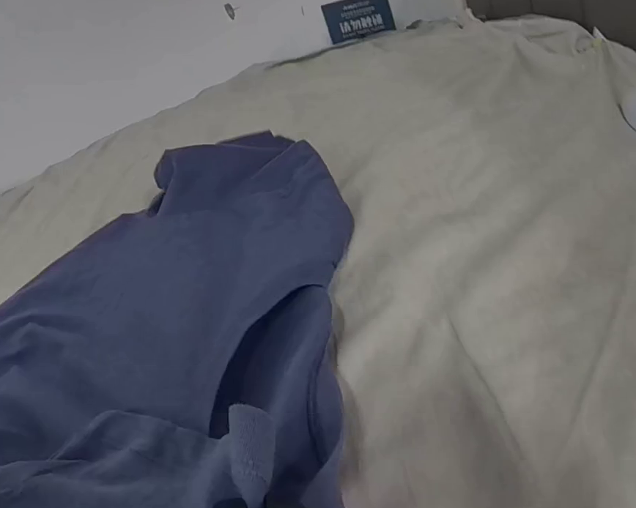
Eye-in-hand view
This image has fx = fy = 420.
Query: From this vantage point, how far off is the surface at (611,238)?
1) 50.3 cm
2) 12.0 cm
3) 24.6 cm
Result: 3
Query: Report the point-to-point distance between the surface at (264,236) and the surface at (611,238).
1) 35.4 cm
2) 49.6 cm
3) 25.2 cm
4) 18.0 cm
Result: 3
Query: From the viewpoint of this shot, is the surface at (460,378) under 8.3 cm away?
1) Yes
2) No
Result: 2
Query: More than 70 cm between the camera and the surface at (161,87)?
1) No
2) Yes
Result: 2
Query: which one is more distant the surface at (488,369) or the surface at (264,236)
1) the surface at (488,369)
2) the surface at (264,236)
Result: 2
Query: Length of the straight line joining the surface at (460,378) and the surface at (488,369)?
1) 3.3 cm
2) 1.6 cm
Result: 2
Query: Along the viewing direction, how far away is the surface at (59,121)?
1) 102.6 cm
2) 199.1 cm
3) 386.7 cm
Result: 1
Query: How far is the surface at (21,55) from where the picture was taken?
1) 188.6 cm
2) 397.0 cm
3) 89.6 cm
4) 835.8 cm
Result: 3
